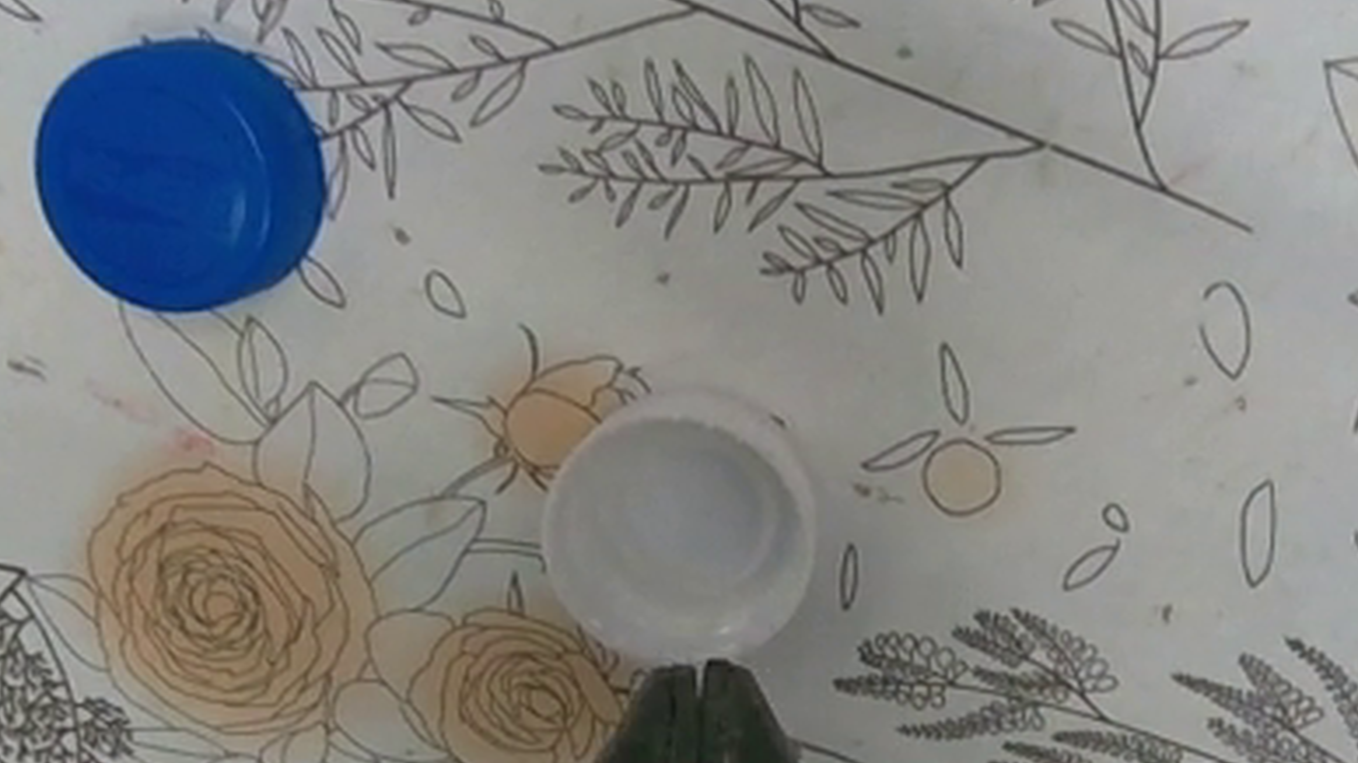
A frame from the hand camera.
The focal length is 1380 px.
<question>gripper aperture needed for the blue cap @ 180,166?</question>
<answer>about 3.1 cm</answer>
